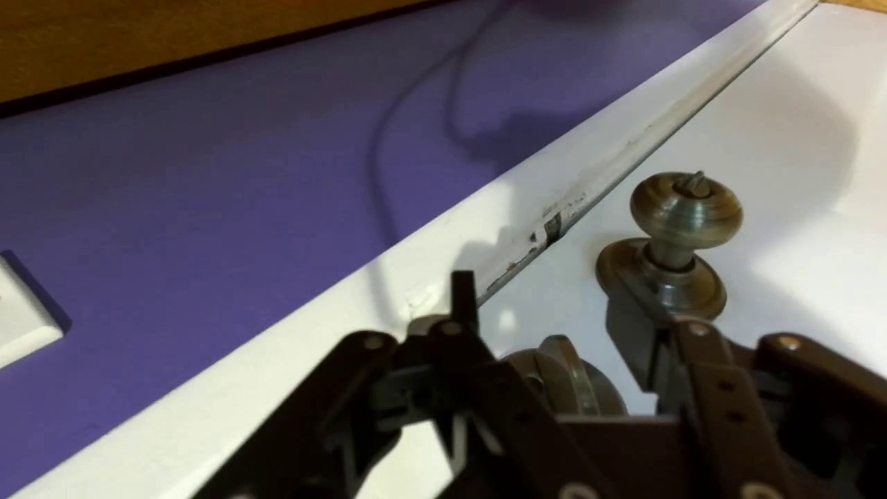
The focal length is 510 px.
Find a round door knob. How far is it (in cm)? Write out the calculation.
Location: (682, 215)
Endpoints: (644, 232), (729, 188)
Span in pixels = √((729 - 644)² + (232 - 188)²) = 96 px
Physical span ≈ 4.4 cm
Distance from the camera = focal length · physical span / span in pixels = 510 · 4.4 / 96 = 23.4 cm
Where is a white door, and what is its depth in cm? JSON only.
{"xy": [811, 277], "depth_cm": 29.2}
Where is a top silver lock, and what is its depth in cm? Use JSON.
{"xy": [568, 382], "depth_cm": 19.6}
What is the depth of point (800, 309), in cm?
27.1
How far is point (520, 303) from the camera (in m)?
0.264
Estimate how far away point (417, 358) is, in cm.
12.2
